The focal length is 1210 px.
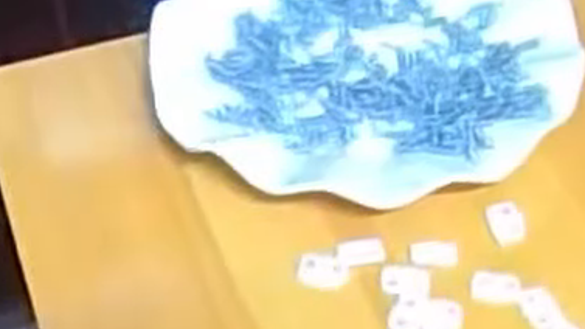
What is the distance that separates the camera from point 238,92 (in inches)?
21.06

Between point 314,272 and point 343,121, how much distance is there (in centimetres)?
8.2

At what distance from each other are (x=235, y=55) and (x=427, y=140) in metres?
0.10

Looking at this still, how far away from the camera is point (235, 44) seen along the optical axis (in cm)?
55.3

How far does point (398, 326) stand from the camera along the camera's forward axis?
0.45 m

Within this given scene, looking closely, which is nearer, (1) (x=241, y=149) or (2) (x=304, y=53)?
(1) (x=241, y=149)

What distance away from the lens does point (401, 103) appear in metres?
0.53

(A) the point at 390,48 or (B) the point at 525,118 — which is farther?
(A) the point at 390,48

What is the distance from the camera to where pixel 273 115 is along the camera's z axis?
20.72 inches

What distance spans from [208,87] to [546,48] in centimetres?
14.9

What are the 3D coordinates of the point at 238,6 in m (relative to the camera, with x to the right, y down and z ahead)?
(-0.025, -0.073, 0.568)

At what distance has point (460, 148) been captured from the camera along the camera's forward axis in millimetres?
501

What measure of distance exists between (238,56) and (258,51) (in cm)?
1.0

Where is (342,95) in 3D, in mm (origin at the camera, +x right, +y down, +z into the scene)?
(22, -30, 536)

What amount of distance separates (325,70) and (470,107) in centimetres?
7.0

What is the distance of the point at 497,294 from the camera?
46.3 centimetres

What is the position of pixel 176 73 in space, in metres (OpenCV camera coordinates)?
(-0.050, -0.039, 0.525)

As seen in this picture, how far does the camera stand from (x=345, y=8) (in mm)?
576

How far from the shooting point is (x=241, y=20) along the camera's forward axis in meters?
0.56

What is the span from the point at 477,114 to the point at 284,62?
0.09 metres

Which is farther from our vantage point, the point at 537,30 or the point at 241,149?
the point at 537,30
